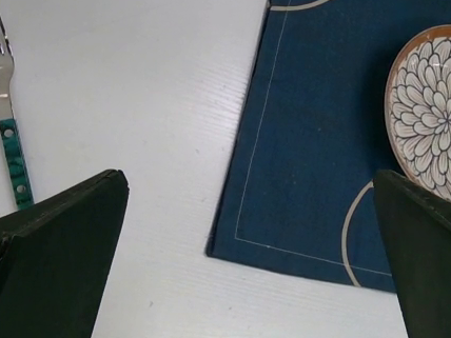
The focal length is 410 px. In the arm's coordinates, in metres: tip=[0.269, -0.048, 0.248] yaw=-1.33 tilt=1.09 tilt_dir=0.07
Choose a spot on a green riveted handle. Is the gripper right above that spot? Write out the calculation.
Green riveted handle: pixel (13, 156)
Going straight down, the gripper lands at: (176, 195)
Error right in the picture ≈ -0.133 m
Error up in the picture ≈ 0.030 m
Picture right, in the arm's axes = (cos(yaw), sin(yaw)) = (cos(-1.33), sin(-1.33)) = (0.238, -0.971)
Picture up, in the arm's axes = (-sin(yaw), cos(yaw)) = (0.971, 0.238)
Move = error right × picture right + error up × picture up = -0.133 × (0.238, -0.971) + 0.030 × (0.971, 0.238) = (-0.003, 0.136) m
Goal = tip + move = (0.269, -0.048) + (-0.003, 0.136) = (0.266, 0.088) m
Length of the move = √((-0.003)² + 0.136²) = 0.136 m
Lined up (within 0.02 m)? 0.136 ≥ 0.02, so no
